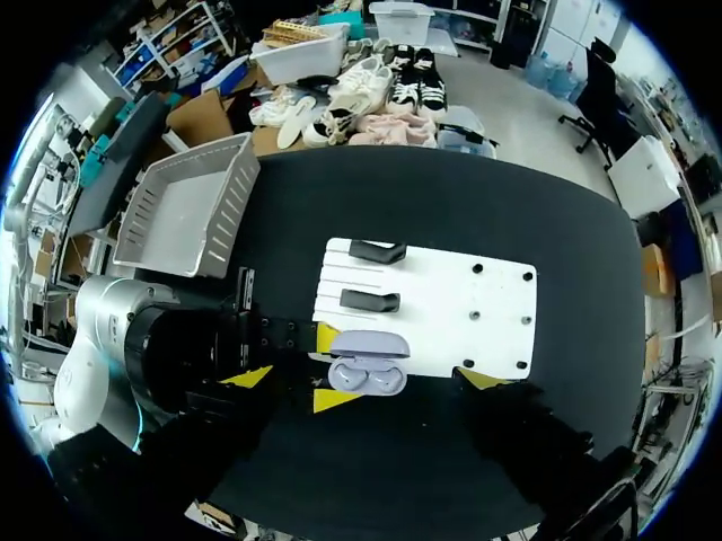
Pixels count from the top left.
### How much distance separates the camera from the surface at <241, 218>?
35 centimeters.

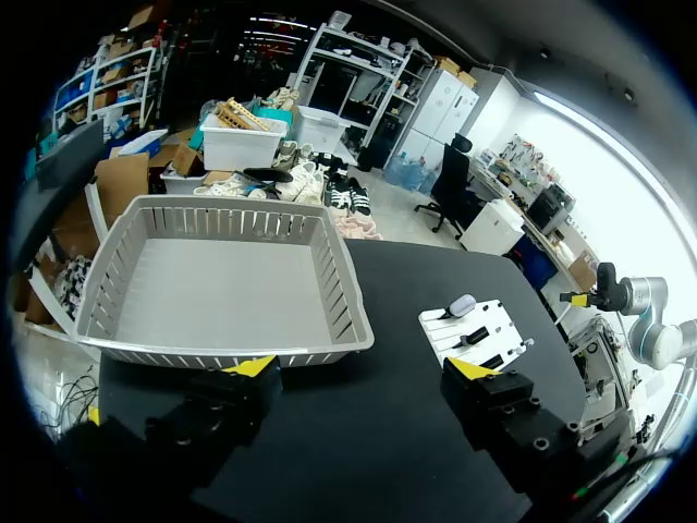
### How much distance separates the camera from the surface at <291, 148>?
101 centimeters.

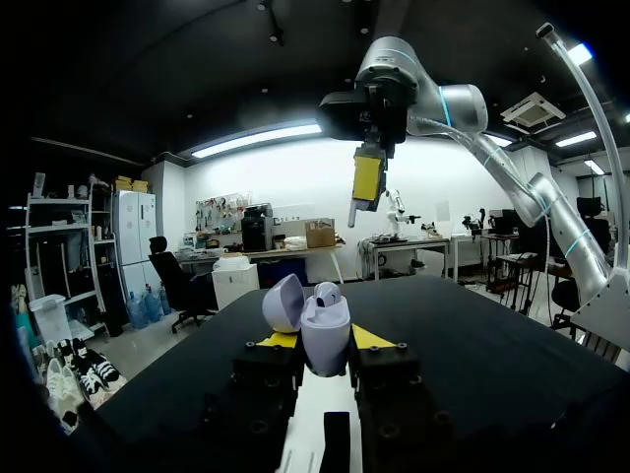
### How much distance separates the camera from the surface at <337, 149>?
310 centimeters.

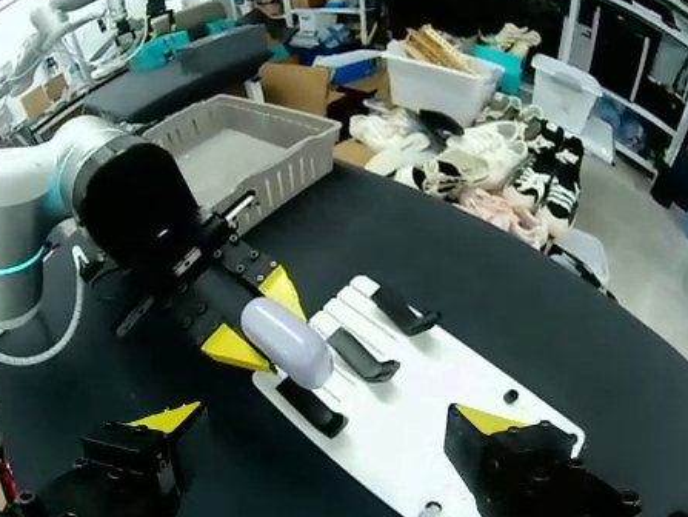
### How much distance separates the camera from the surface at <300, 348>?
14 centimeters.

